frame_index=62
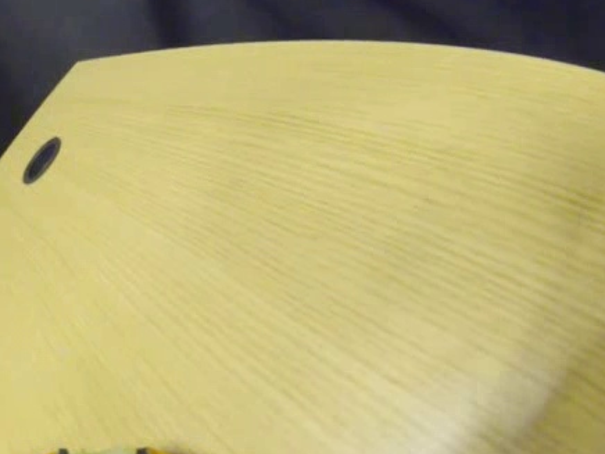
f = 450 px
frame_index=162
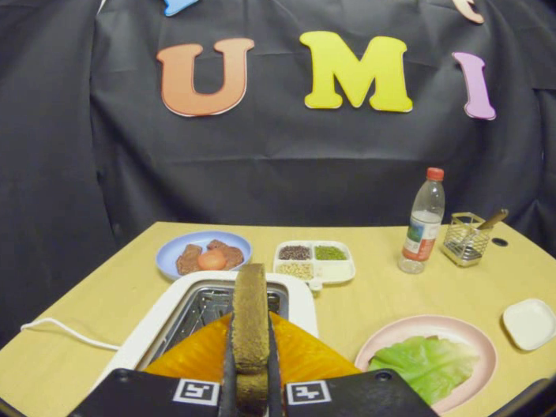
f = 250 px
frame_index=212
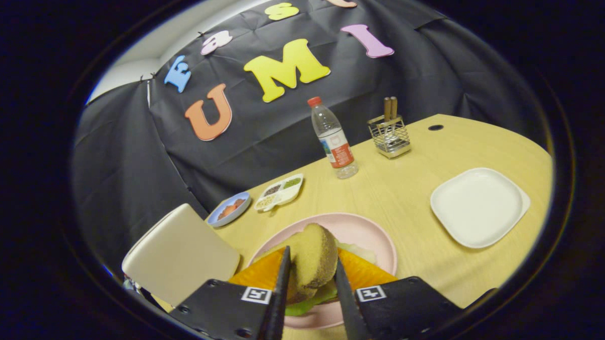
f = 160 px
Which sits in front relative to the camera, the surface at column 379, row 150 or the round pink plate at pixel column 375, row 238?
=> the round pink plate at pixel column 375, row 238
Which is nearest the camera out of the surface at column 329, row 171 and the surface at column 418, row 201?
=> the surface at column 418, row 201
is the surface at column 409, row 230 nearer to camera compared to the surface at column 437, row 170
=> yes
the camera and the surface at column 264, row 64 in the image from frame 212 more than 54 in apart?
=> no
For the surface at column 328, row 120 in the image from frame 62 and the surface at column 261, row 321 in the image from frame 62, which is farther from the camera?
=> the surface at column 328, row 120 in the image from frame 62
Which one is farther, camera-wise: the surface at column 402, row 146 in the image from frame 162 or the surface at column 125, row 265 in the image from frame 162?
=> the surface at column 402, row 146 in the image from frame 162
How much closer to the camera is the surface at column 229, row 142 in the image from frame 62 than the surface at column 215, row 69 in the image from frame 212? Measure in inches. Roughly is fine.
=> 17 in
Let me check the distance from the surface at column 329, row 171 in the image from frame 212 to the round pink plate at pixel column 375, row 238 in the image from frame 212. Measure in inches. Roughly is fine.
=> about 13 in
